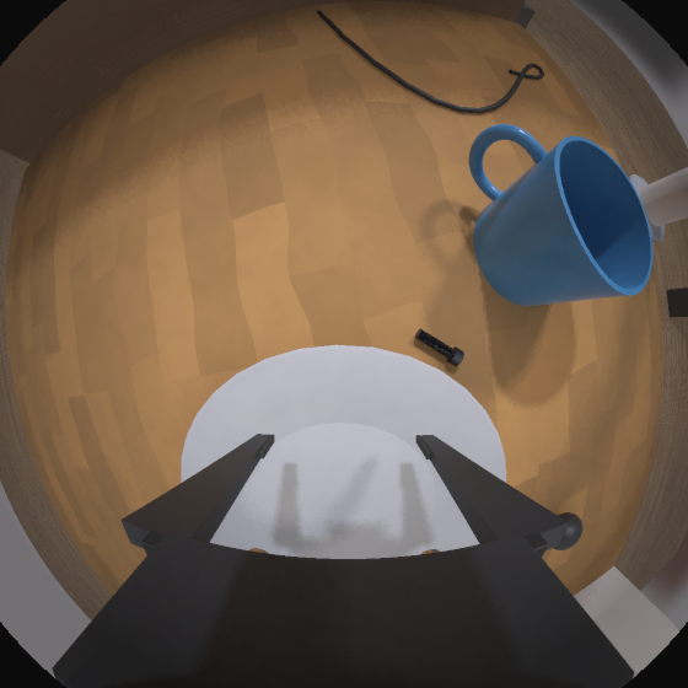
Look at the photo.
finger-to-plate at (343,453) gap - 6.1 cm
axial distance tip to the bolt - 4.5 cm
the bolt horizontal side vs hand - right
